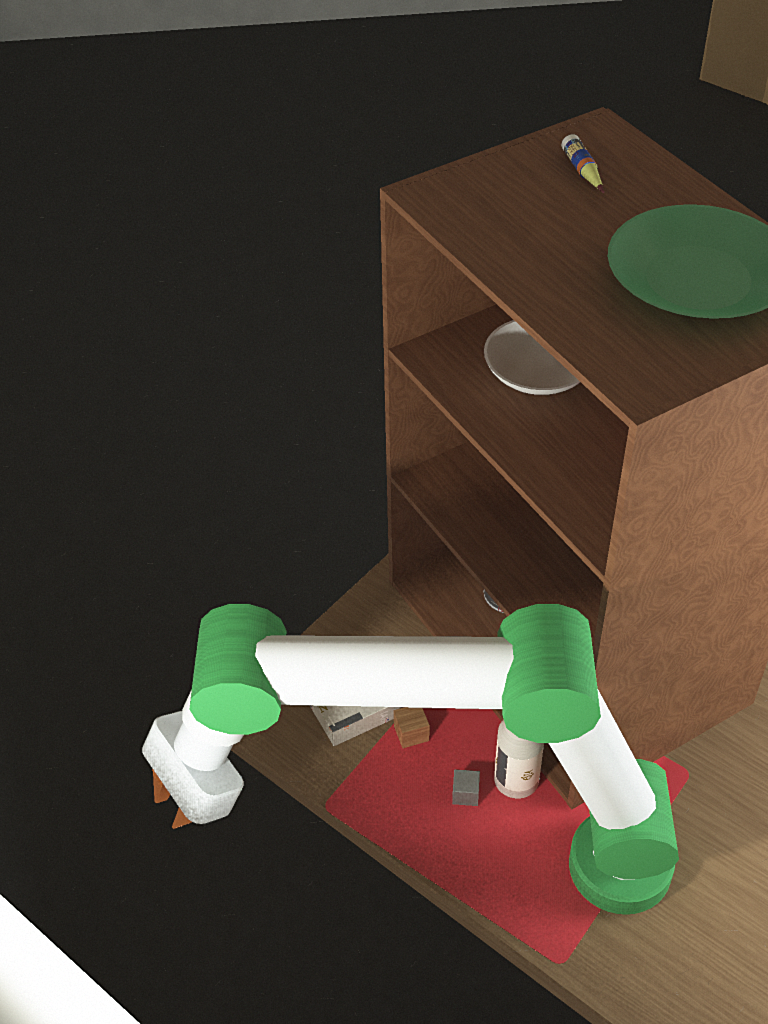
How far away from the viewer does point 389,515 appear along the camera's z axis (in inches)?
61.52

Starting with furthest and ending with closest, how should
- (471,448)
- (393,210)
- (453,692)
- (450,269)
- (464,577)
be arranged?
(464,577) → (471,448) → (450,269) → (393,210) → (453,692)

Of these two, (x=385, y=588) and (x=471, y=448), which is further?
(x=385, y=588)

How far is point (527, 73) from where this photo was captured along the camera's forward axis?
3.809 meters

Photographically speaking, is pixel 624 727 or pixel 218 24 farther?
pixel 218 24

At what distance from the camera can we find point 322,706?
1499 mm

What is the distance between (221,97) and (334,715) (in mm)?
2693

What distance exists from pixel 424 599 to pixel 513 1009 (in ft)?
2.417

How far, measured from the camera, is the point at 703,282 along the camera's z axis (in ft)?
3.686

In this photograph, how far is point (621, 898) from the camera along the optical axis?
4.368ft

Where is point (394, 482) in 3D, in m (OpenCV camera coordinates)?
(0.012, -0.034, 1.507)

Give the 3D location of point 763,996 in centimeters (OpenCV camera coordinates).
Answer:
(37.3, 47.6, 129.6)

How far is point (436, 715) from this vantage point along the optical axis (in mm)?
1523

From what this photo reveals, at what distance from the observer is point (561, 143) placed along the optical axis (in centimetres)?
128.0

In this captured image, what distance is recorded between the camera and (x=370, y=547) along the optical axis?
2.595 metres

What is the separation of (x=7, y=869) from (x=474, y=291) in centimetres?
131.6

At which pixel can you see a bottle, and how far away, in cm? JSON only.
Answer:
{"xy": [517, 764], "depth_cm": 139.8}

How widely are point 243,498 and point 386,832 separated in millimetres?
1353

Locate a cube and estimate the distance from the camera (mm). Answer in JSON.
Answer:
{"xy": [466, 787], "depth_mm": 1427}
